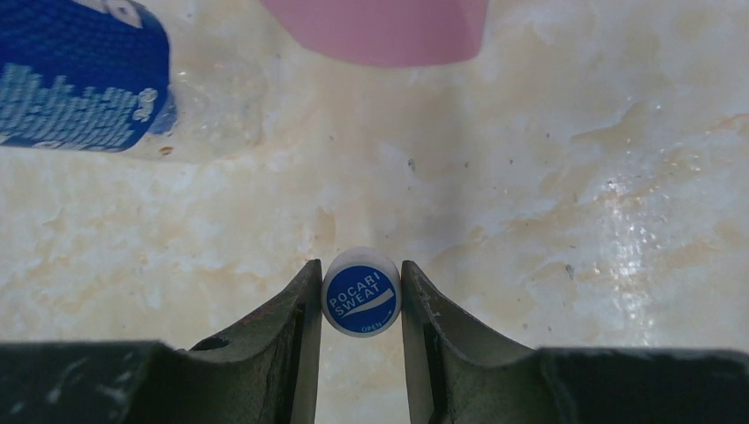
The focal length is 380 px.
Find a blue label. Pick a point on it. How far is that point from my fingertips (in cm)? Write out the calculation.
Where the fingertips would meet: at (364, 267), depth ≈ 14.9 cm
Blue label: at (359, 296), depth ≈ 13.1 cm
Ahead = object depth - fingertip depth = 13.1 - 14.9 = -1.8 cm
Right of the fingertips ≈ -0.1 cm
Down from the fingertips ≈ 0.8 cm
Distance = sqrt(ahead^2 + right^2 + down^2) = sqrt((-1.8)^2 + (-0.1)^2 + 0.8^2) = 2.0 cm
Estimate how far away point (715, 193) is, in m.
0.145
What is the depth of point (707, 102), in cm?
14.4
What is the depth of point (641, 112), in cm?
15.1
